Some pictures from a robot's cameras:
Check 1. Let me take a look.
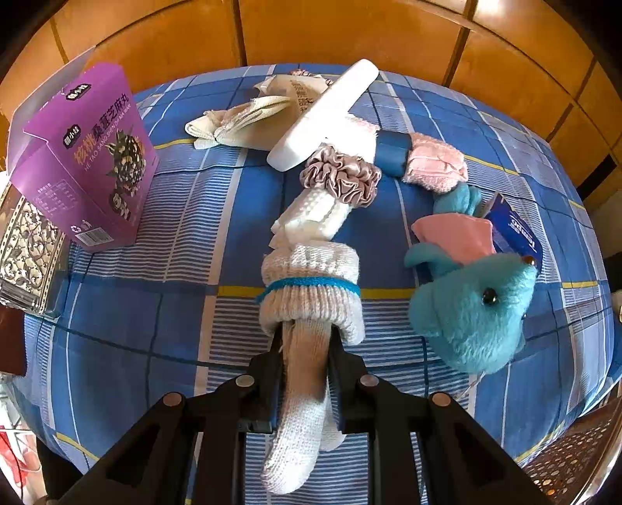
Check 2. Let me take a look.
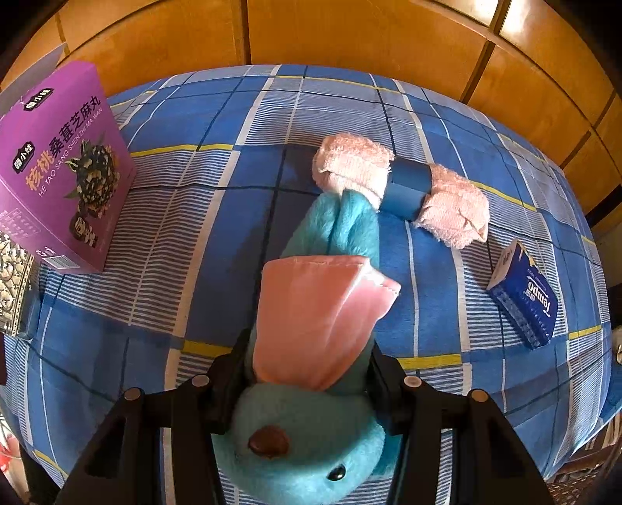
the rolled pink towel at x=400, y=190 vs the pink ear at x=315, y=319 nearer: The pink ear
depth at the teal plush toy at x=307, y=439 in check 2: 6.3 centimetres
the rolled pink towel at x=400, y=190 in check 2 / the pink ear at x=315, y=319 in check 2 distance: 10.0 centimetres
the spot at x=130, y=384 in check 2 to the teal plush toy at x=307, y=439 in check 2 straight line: 11.2 centimetres
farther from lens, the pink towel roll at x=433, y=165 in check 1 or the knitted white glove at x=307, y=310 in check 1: The pink towel roll
